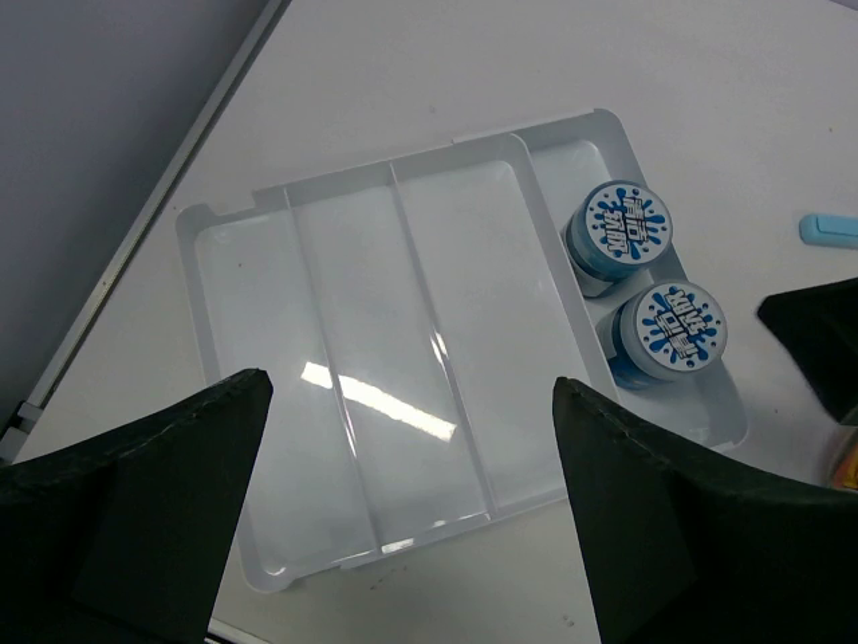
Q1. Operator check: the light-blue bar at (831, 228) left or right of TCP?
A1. right

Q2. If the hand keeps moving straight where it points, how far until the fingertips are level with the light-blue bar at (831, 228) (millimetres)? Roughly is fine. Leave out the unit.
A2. 255

